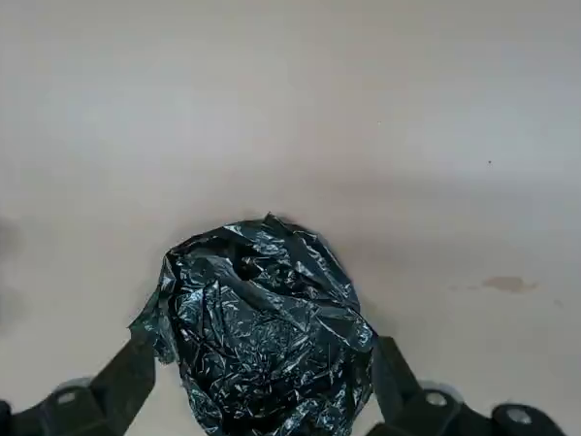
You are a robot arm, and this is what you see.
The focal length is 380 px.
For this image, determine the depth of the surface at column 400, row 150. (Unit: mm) 545 millimetres
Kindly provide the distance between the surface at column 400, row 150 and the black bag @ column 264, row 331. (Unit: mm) 340 millimetres
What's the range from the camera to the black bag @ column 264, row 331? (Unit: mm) 582 millimetres
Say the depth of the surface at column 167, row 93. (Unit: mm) 525 millimetres
